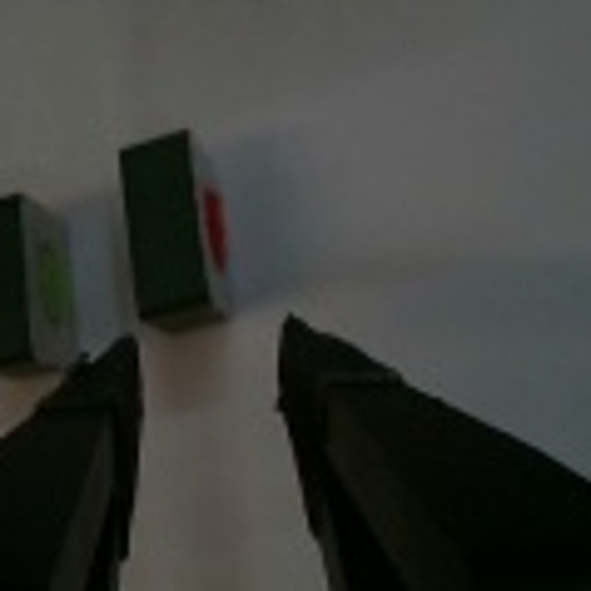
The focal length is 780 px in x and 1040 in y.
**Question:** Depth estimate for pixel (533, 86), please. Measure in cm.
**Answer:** 23.2 centimeters.

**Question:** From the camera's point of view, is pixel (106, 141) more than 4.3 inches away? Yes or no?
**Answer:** Yes.

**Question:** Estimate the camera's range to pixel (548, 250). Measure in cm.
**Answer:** 22.9 centimeters.

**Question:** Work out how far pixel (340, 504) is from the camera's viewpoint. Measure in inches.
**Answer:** 4.9 inches.

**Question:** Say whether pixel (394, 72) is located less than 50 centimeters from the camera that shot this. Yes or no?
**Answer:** Yes.

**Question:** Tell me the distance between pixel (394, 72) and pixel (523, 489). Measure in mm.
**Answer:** 160 millimeters.

